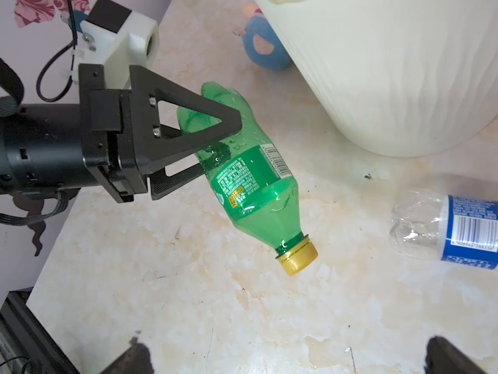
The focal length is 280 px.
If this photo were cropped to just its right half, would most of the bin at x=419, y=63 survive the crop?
yes

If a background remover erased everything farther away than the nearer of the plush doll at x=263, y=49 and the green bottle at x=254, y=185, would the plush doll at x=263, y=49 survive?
no

